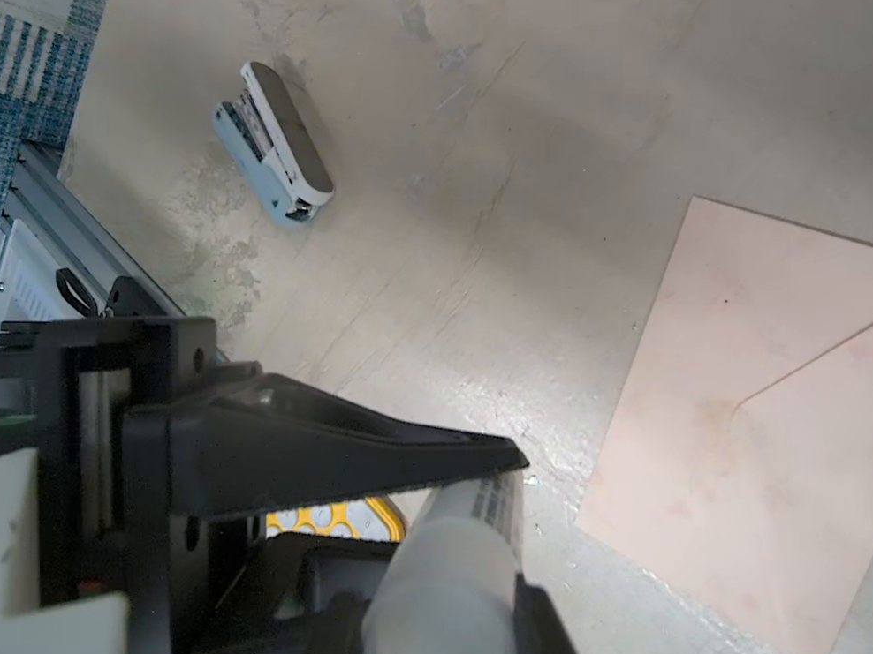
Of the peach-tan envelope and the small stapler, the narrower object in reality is the small stapler.
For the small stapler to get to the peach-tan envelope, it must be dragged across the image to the right.
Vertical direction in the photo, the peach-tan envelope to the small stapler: up.
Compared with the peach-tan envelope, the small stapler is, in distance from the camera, farther.
